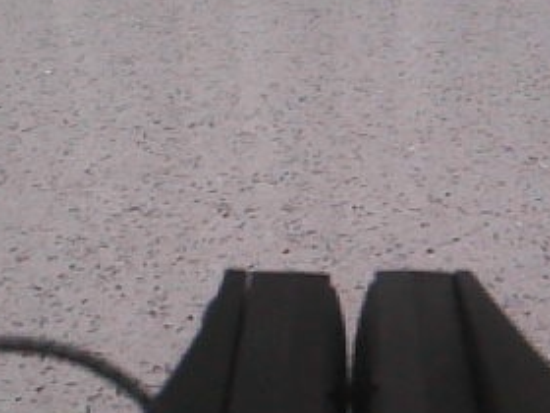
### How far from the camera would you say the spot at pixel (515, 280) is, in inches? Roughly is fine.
10 in

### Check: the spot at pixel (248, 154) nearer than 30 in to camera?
yes

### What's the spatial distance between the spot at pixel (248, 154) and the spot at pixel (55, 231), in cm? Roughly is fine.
7 cm

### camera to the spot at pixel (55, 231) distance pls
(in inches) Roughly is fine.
12 in

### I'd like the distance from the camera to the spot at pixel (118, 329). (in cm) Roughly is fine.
25 cm

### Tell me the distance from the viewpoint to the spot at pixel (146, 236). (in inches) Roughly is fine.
11 in

